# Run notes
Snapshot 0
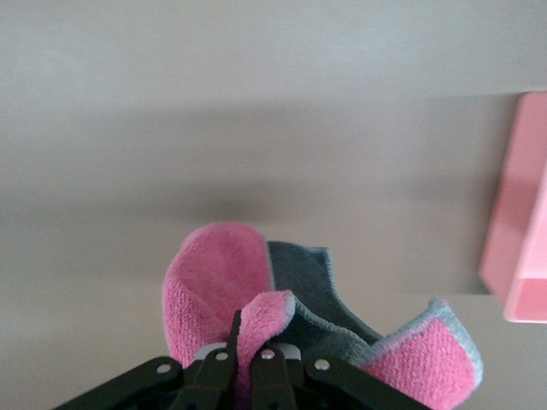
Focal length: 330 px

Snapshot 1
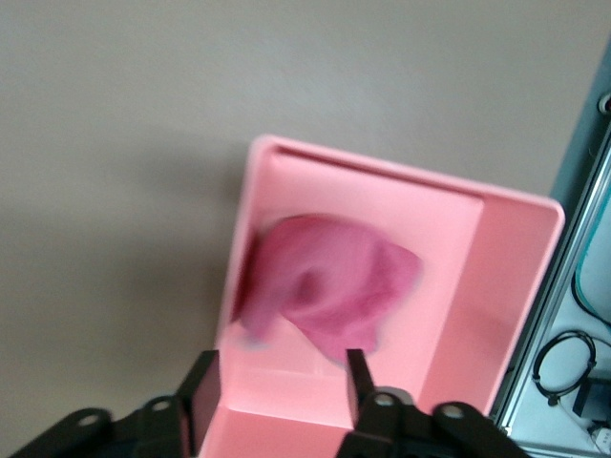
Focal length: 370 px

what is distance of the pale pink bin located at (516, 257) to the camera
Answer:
32.8 cm
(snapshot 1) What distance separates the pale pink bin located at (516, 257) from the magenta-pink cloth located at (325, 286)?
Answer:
17.7 cm
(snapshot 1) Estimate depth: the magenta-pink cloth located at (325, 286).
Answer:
36.7 cm
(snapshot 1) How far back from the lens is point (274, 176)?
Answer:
36.1 cm
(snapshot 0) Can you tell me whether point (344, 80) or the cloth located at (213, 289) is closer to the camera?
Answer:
The cloth located at (213, 289)
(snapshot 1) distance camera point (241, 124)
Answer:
35.2 cm
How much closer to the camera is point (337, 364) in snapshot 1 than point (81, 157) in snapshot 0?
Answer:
13.1 cm
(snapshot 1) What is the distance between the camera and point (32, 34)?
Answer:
32.6 cm
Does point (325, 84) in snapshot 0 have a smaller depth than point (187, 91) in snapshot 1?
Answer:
No
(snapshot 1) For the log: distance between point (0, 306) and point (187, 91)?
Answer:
29.9 cm
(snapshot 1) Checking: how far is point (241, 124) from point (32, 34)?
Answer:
19.6 cm
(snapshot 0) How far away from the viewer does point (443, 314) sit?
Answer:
14.0 cm
